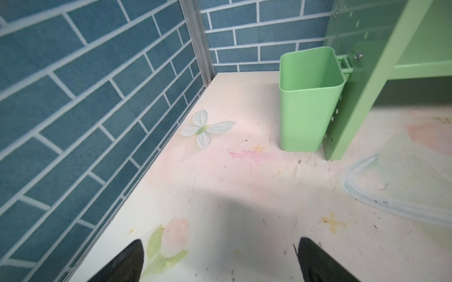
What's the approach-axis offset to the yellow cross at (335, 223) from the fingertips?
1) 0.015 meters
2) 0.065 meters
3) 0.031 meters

2) 0.065 meters

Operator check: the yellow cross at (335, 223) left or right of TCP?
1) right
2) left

1) right

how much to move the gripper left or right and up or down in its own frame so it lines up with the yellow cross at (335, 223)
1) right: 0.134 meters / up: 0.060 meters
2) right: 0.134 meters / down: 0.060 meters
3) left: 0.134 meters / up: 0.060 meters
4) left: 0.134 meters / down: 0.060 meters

2) right: 0.134 meters / down: 0.060 meters

